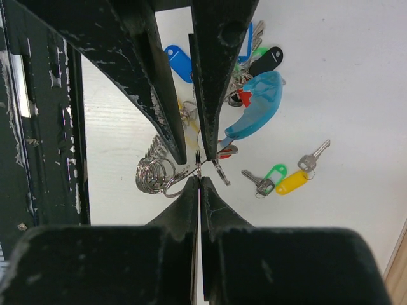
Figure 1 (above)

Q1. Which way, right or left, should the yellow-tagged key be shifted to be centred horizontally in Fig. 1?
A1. left

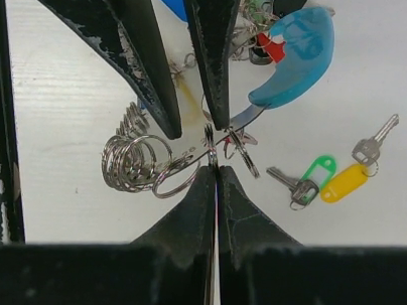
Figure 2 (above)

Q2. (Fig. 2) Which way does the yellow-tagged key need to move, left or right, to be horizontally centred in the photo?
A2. left

